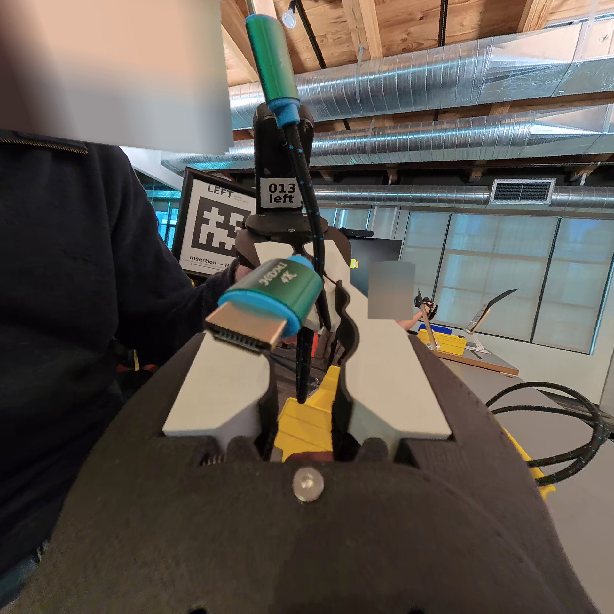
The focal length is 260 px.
What distance separates pixel x=54, y=286 from the camera in millimeters? Reply in plain English.
Answer:
The photo places pixel x=54, y=286 at a depth of 278 millimeters.
What's the camera's distance to pixel x=122, y=396 in millimeters? Reply in plain English.
Answer:
The camera depth at pixel x=122, y=396 is 411 millimeters.
Where along the depth axis is pixel x=347, y=136, counting from the camera in millimeters? Reply in plain English.
Answer:
From the viewpoint of this photo, pixel x=347, y=136 is 3195 millimeters away.
Between pixel x=499, y=263 and pixel x=511, y=70, what's closest to the camera? Reply in plain English.
Answer:
From the camera's viewpoint, the closer of pixel x=499, y=263 and pixel x=511, y=70 is pixel x=511, y=70.
What distance separates pixel x=32, y=545 from the camera in millimeters? Reply in plain English.
Answer:
Pixel x=32, y=545 lies at roughly 222 millimeters from the camera.
If I'm looking through this camera, how far away is pixel x=6, y=428 in millimeters? Reply in plain English.
Answer:
The distance from the camera to pixel x=6, y=428 is 230 millimeters.
